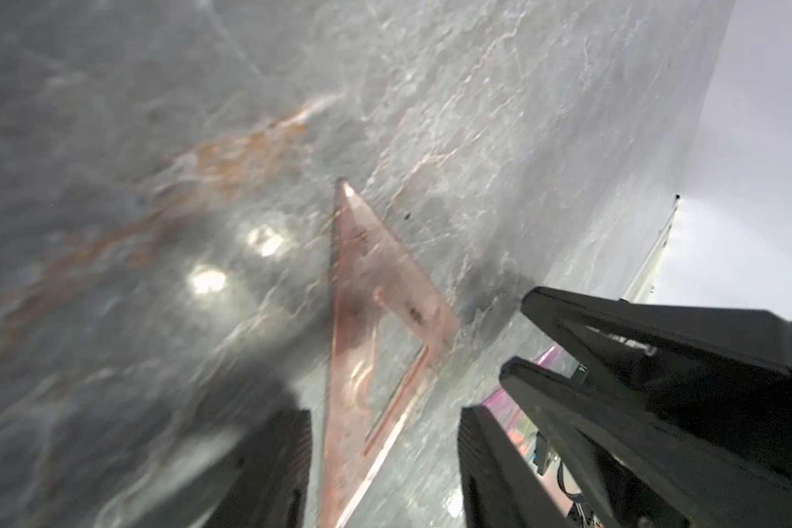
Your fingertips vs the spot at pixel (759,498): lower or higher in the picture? Higher.
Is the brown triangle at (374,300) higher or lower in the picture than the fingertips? Higher.
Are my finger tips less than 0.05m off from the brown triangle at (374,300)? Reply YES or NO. YES.
